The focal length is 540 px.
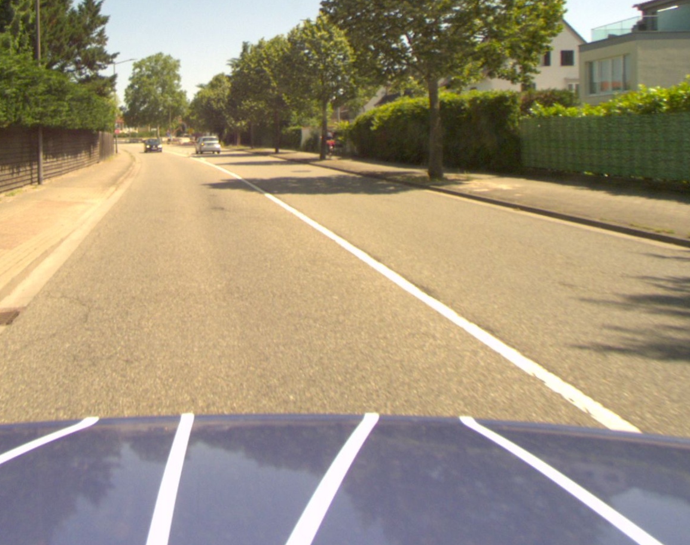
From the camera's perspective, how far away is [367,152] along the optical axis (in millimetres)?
29161

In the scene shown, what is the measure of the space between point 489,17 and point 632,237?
7188 mm

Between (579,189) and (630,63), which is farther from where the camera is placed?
(630,63)

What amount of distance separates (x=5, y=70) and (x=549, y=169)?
1453 centimetres

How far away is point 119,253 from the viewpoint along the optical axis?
24.7 ft

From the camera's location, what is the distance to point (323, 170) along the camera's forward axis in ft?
76.3

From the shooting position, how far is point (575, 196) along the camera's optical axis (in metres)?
13.7

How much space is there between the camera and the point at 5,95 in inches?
401

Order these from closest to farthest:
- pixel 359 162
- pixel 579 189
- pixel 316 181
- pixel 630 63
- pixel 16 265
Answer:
pixel 16 265
pixel 579 189
pixel 316 181
pixel 359 162
pixel 630 63

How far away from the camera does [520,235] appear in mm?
9513

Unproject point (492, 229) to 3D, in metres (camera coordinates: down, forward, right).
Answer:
(-0.77, 9.98, 2.25)

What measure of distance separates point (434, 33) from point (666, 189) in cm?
633

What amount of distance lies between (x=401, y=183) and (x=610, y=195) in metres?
4.75

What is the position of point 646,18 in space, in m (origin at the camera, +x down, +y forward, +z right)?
(-15.76, 37.10, 17.81)

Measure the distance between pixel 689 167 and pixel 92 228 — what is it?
1190 centimetres

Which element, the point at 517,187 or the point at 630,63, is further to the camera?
the point at 630,63

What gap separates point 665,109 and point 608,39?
25.5m

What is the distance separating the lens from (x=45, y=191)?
1408cm

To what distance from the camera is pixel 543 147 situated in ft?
55.8

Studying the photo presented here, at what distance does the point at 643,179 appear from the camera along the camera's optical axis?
1417cm

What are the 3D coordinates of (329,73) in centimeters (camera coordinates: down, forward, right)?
(-942, 2585, -72)

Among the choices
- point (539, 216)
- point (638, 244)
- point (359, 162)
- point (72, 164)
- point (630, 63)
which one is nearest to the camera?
point (638, 244)
